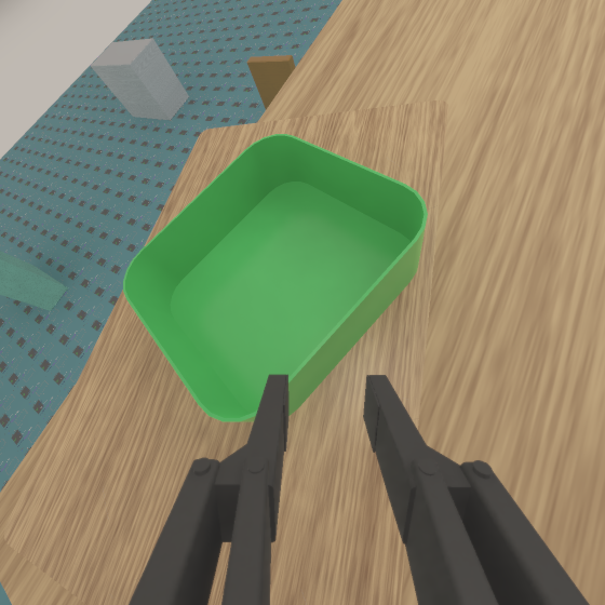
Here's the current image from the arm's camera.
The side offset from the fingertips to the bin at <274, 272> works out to 4.2 centimeters left.
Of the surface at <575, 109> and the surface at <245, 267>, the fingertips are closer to the surface at <245, 267>.
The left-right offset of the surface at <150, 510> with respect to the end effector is 14.2 centimeters left.
